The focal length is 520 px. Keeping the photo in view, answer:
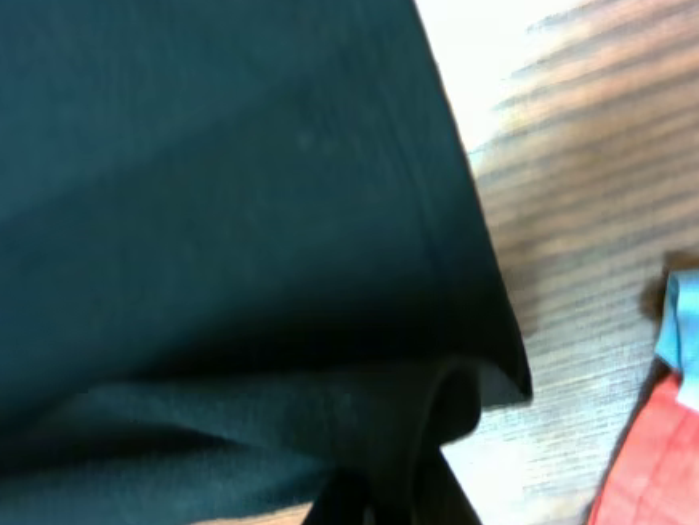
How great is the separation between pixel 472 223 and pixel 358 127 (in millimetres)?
43

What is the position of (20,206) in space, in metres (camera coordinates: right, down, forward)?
(-0.108, -0.018, 0.179)

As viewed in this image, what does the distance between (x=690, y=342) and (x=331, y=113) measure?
120mm

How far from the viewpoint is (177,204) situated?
0.538 ft

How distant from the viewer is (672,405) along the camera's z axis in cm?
15.6

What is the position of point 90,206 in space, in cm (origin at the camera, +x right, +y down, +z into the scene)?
(-8.2, -1.8, 17.3)

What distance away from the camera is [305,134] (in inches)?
5.79

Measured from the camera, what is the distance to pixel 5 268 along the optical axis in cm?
18.9

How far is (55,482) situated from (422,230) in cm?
17.5

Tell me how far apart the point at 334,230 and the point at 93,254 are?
0.083 meters

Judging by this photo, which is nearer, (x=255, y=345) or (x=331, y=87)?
(x=331, y=87)

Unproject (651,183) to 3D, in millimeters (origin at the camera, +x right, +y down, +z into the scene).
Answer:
(86, -23, 142)

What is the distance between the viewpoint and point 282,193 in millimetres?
154

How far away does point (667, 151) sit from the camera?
138 millimetres

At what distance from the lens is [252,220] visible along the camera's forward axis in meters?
0.159

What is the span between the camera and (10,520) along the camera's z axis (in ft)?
0.717

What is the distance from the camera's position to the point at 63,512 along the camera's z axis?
0.691 feet

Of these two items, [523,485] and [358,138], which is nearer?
[358,138]

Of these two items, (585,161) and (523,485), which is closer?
(585,161)

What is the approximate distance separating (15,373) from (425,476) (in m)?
0.186
